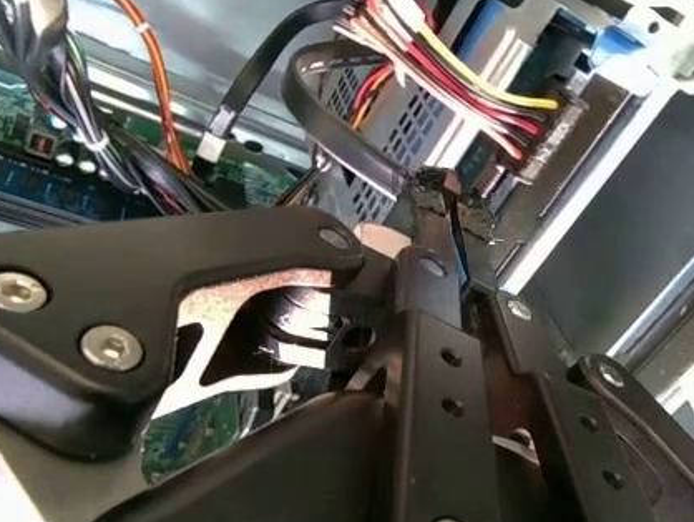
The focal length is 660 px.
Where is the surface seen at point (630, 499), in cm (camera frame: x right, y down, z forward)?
(3.5, 3.0, 7.9)

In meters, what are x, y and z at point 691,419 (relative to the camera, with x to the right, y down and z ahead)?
(0.283, 0.130, 0.521)

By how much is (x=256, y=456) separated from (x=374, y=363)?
0.100 ft

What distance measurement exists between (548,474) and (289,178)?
25.7 cm

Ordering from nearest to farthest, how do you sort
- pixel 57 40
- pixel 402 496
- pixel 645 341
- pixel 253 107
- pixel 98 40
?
1. pixel 402 496
2. pixel 57 40
3. pixel 645 341
4. pixel 98 40
5. pixel 253 107

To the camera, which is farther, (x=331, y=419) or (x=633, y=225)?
(x=633, y=225)

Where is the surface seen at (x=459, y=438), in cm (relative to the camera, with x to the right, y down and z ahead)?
(1.3, 2.1, 7.7)

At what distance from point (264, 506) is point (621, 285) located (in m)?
0.186

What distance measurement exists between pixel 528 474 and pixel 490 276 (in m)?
0.054

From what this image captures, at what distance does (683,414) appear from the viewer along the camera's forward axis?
0.517 meters

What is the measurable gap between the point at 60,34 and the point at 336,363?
0.125 m

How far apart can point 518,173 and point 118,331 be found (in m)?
0.119

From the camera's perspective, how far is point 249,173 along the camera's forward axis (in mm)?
321

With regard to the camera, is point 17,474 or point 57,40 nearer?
point 17,474

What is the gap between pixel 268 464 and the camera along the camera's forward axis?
0.234 feet

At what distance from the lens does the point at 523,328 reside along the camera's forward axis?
0.386ft

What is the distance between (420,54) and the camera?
0.526 ft

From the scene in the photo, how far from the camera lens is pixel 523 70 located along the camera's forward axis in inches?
6.82

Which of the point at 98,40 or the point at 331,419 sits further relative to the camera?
the point at 98,40

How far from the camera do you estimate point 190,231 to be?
0.097 meters

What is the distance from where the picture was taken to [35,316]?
2.81 inches

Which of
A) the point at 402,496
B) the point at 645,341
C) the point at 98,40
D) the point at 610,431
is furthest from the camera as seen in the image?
the point at 98,40

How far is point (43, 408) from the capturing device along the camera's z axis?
0.068 metres
